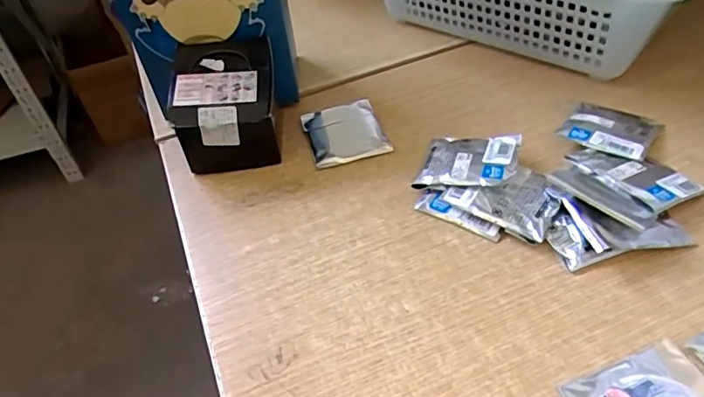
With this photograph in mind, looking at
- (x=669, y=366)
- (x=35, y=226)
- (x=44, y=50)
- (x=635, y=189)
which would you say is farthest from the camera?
(x=44, y=50)

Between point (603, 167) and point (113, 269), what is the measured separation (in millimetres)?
1504

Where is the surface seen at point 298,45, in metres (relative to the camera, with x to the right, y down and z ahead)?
(-0.062, -0.175, 0.587)

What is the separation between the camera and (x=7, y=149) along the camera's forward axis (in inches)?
58.38

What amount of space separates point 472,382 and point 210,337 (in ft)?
0.547

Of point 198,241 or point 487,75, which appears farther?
point 487,75

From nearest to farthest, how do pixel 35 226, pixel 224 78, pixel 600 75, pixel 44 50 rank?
pixel 224 78
pixel 600 75
pixel 35 226
pixel 44 50

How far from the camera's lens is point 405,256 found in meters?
0.364

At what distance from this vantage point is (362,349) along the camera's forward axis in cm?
31.7

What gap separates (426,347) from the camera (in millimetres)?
313

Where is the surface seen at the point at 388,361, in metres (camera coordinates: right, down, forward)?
(0.022, 0.098, 0.309)

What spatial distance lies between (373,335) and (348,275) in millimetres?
49

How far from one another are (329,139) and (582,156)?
0.210 meters

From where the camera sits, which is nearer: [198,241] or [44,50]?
[198,241]

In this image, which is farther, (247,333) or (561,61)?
(561,61)

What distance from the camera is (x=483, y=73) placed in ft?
1.721

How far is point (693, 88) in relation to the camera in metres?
0.468

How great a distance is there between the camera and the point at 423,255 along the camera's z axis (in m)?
0.364

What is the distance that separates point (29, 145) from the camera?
1485 millimetres

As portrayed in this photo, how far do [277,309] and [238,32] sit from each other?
10.00 inches

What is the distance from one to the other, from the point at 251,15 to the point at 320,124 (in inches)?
4.43

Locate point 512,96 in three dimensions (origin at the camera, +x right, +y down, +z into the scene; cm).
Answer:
(15.5, -9.8, 49.4)

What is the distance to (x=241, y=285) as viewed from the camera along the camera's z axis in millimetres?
361
